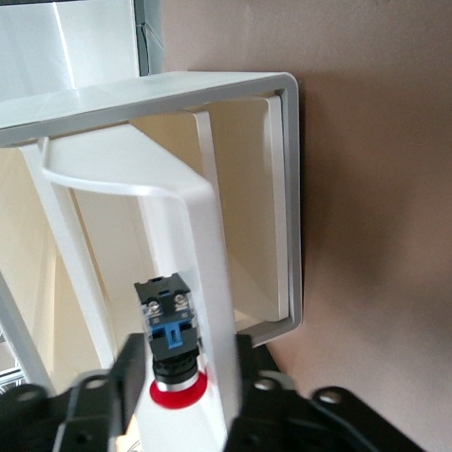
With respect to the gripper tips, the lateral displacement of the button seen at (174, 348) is 1.1 cm left.
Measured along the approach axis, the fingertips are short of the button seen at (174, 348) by 4.4 cm.
